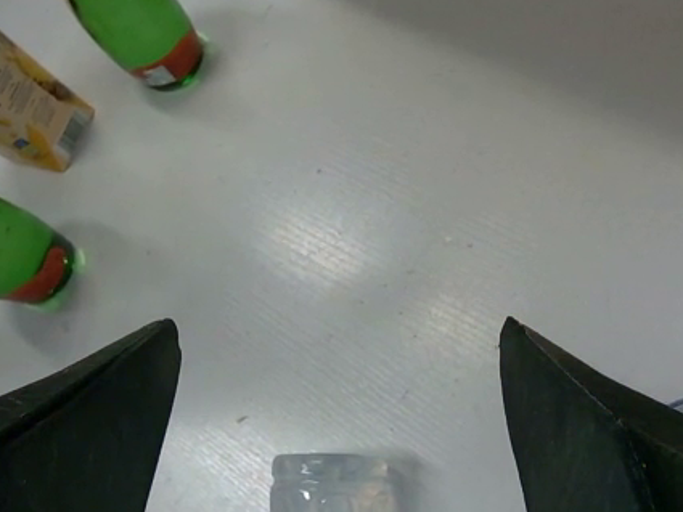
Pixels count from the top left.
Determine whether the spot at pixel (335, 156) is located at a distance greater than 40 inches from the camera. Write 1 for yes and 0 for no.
0
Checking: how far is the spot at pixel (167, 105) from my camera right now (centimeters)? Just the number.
52.1
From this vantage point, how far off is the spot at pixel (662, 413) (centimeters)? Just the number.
8.9
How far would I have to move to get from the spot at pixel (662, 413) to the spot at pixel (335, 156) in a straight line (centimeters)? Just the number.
38.6
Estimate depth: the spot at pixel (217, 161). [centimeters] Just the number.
48.8
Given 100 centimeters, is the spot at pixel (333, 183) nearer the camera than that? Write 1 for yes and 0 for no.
1
